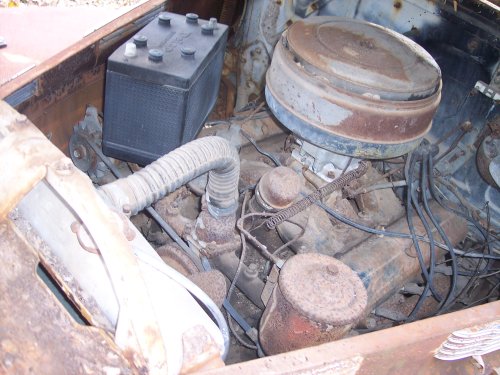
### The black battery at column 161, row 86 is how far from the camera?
about 53.7 inches

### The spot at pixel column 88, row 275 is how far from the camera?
about 40.6 inches

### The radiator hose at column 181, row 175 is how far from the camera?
about 48.6 inches

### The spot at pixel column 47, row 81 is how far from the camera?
about 53.9 inches

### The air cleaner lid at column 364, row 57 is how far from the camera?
about 52.6 inches

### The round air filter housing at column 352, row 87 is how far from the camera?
about 50.9 inches

